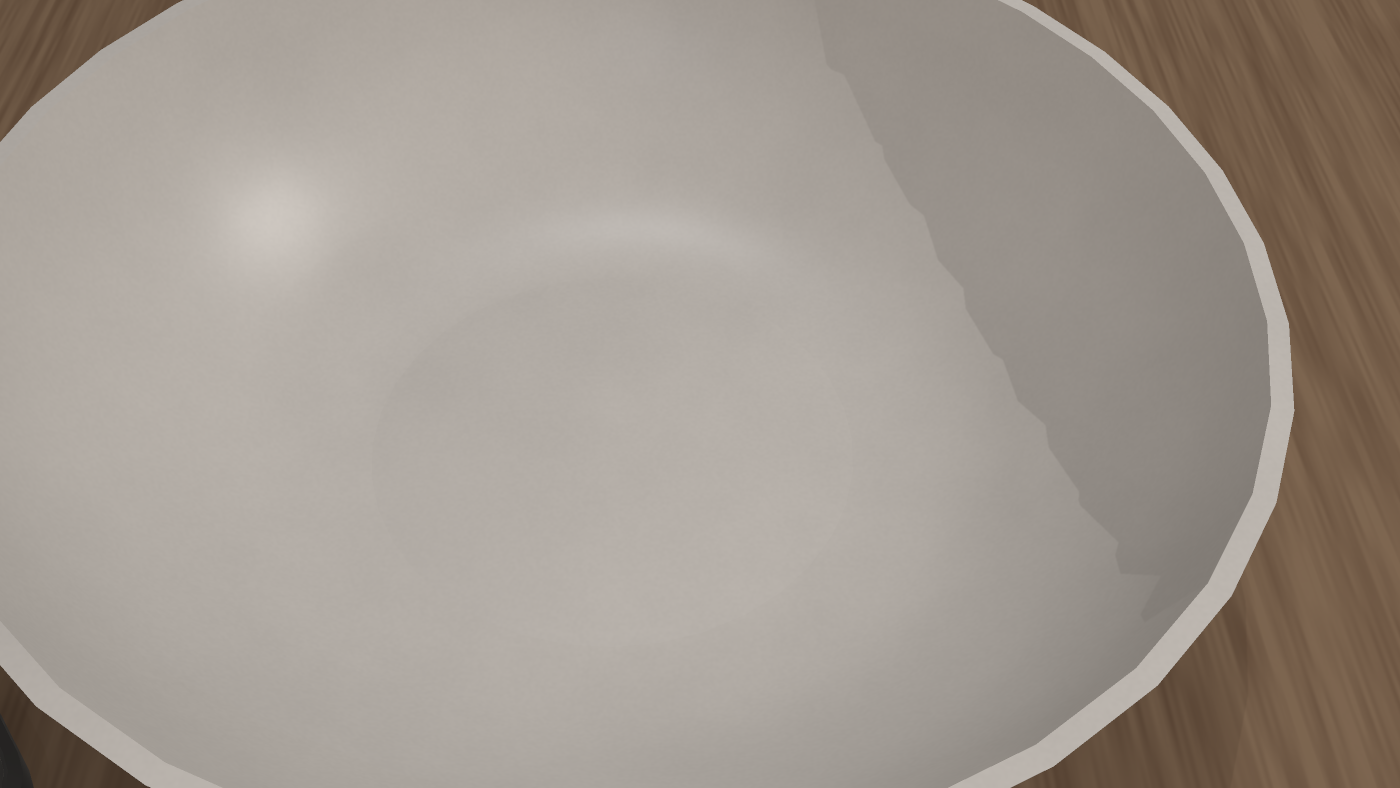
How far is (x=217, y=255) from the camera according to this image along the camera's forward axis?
250mm

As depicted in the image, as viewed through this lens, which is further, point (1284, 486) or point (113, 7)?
point (113, 7)

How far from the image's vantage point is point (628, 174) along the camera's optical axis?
281mm

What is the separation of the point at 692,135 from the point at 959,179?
0.05 metres

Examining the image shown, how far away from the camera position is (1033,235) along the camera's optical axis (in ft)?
0.83

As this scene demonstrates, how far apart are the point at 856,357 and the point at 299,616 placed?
104 millimetres

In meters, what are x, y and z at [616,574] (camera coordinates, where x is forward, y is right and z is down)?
(0.226, -0.013, 0.028)

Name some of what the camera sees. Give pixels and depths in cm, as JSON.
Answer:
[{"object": "bowl", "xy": [619, 394], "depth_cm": 25.1}]

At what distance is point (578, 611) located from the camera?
222mm

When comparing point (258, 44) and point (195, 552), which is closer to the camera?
point (195, 552)

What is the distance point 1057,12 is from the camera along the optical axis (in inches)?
13.43

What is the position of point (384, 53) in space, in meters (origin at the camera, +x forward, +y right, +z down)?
(0.272, -0.059, -0.063)

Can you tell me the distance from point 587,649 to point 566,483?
3.2cm

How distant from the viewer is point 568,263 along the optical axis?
27.3 centimetres

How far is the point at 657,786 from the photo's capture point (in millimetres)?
191

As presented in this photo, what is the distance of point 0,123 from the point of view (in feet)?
0.99

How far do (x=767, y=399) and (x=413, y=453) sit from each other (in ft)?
0.20
